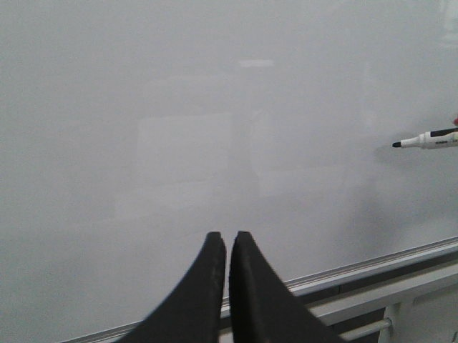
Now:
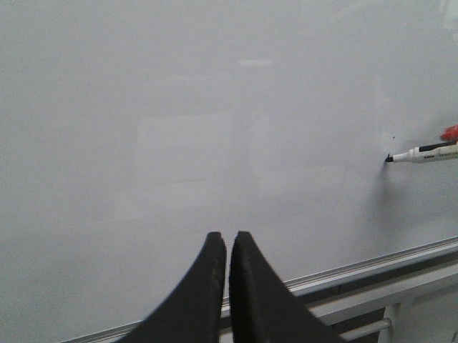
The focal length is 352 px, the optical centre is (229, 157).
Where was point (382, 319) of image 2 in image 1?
[382, 319]
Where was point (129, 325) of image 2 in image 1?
[128, 325]
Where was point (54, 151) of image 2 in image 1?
[53, 151]
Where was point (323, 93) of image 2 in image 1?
[322, 93]
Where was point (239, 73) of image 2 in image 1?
[238, 72]
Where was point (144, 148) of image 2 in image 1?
[144, 148]
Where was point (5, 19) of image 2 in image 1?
[4, 19]
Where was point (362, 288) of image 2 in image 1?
[362, 288]
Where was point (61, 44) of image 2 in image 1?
[60, 44]
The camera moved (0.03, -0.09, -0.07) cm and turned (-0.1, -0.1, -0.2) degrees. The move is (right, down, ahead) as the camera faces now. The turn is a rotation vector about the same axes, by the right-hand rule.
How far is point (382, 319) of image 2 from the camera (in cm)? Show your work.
In image 1: (382, 319)
Lens distortion: small
Corrected for the turn = (382, 319) rotated by (0.1, 0.1, 0.2) degrees = (382, 319)
Shift in x = 382 − 382 = 0 px, too small to triangulate
Depth by eye ≈ 44.0 cm
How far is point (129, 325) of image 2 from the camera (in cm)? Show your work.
In image 1: (128, 325)
Lens distortion: small
Corrected for the turn = (128, 325) rotated by (0.1, 0.1, 0.2) degrees = (128, 324)
Shift in x = 128 − 129 = -1 px, too small to triangulate
Depth by eye ≈ 29.4 cm
